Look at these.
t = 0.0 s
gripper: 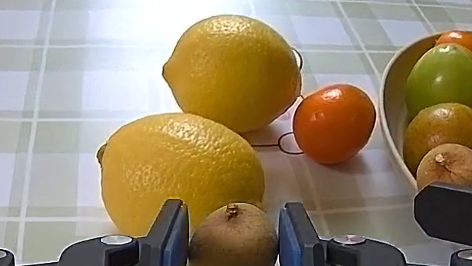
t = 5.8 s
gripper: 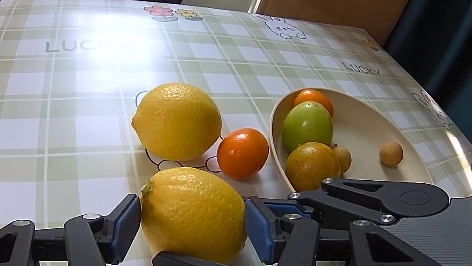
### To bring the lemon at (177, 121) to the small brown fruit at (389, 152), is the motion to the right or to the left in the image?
right

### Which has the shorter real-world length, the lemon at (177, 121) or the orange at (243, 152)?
orange

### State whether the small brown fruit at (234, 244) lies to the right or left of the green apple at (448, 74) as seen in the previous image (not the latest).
left

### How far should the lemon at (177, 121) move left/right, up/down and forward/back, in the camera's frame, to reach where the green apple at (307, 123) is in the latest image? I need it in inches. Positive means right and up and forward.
(4.0, 0.0, 1.5)

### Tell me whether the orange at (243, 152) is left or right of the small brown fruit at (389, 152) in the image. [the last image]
left

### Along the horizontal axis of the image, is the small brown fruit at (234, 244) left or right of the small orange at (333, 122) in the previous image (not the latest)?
left

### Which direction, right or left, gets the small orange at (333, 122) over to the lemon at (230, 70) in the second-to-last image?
left

